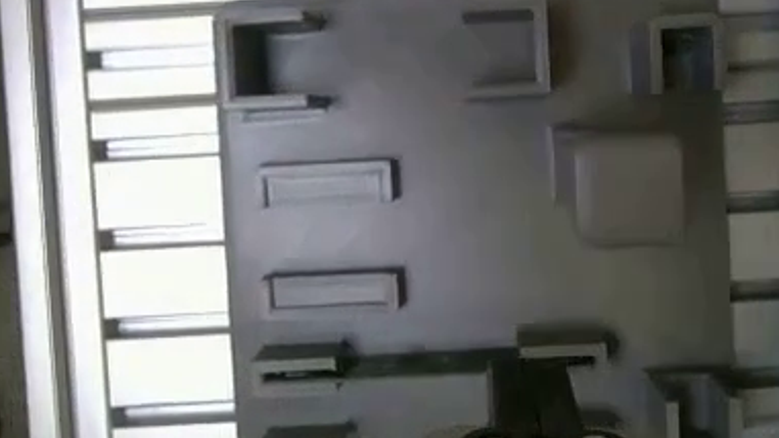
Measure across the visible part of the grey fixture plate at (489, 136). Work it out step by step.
Actual size ≈ 21.5 cm
Edges: (228, 238), (724, 209)
Size in pixels = √((724 - 228)² + (238 - 209)²) = 497 px
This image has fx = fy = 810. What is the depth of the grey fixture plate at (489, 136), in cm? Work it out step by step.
Distance = focal length × actual size / size in pixels = 810 × 21.5 / 497 = 35.0 cm
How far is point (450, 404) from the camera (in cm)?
34.7
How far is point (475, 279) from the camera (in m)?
0.347
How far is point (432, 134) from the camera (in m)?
0.345
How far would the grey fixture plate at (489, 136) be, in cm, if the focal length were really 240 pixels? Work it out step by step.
Distance = focal length × actual size / size in pixels = 240 × 21.5 / 497 = 10.4 cm
